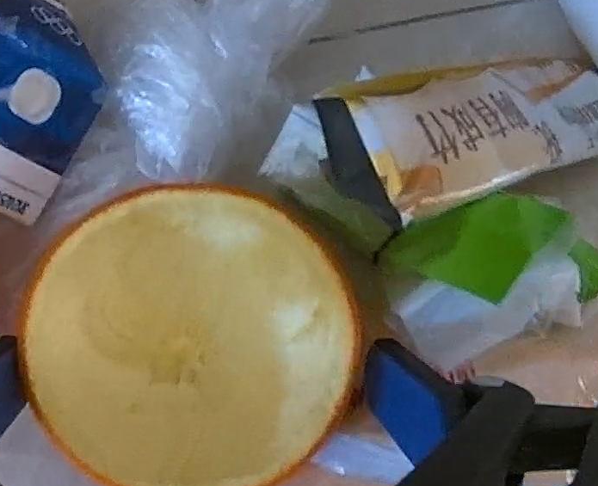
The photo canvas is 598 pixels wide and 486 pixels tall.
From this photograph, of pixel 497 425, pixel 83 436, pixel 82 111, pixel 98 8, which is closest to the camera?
pixel 497 425

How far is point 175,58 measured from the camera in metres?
0.179

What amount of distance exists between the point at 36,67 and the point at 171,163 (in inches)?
1.92

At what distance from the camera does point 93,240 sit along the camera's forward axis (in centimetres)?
13.2

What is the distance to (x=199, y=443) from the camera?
128 mm

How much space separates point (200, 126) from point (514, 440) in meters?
0.130

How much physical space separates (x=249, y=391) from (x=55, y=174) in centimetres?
8.1

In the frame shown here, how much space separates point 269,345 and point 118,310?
0.106ft

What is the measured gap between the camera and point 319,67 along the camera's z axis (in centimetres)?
25.9

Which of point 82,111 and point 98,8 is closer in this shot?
point 82,111

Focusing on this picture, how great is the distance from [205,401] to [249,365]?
0.46 inches

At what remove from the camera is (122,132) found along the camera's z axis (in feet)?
0.591

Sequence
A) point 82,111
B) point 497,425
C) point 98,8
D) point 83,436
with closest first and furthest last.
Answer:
point 497,425
point 83,436
point 82,111
point 98,8

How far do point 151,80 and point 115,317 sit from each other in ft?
0.262

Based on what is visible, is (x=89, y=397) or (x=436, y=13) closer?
(x=89, y=397)

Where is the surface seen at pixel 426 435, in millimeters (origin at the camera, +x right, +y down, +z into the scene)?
(24, 35, 111)

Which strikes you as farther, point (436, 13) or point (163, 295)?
point (436, 13)

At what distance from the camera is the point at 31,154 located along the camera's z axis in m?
0.155

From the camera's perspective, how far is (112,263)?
13.2 centimetres

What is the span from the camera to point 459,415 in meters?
0.105

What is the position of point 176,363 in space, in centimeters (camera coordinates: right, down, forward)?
(-2.5, 2.5, 13.0)

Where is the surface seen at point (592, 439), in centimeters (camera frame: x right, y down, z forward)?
(4.3, 2.9, 8.3)

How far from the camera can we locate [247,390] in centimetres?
13.1
